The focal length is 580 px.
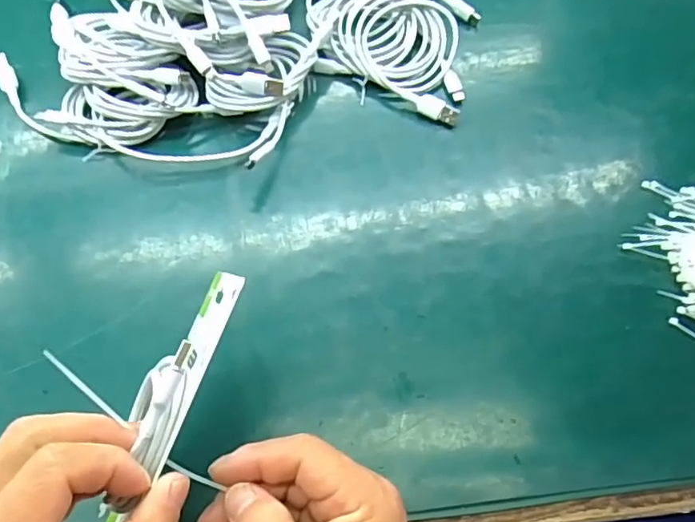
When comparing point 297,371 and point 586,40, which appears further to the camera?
point 586,40

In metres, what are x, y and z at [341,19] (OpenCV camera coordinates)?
(-0.006, -0.194, 0.487)

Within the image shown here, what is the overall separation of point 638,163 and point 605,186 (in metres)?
0.033

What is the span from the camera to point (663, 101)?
48.3cm

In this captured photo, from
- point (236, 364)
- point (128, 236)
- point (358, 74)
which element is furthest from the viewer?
point (358, 74)

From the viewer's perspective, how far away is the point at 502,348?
1.309 feet

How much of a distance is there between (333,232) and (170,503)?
23.3cm

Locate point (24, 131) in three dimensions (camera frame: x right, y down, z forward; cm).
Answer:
(-26.2, -10.5, 46.7)

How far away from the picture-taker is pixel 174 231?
1.410 feet

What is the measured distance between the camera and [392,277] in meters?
0.416

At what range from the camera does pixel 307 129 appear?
18.65 inches

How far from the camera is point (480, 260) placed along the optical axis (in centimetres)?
42.3

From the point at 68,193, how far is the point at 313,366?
0.235 m

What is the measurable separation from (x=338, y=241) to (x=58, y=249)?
8.18 inches

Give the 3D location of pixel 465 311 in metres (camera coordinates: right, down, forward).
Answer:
(0.081, 0.035, 0.409)

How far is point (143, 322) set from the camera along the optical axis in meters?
0.400

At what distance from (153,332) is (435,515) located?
22.0cm

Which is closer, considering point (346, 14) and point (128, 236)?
point (128, 236)

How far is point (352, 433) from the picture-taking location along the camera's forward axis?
14.52 inches

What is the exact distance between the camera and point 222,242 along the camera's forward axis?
1.399 ft

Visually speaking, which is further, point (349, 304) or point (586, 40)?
point (586, 40)

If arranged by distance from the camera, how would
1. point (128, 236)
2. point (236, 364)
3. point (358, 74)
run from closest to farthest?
point (236, 364) → point (128, 236) → point (358, 74)

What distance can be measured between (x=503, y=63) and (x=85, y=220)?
358 millimetres
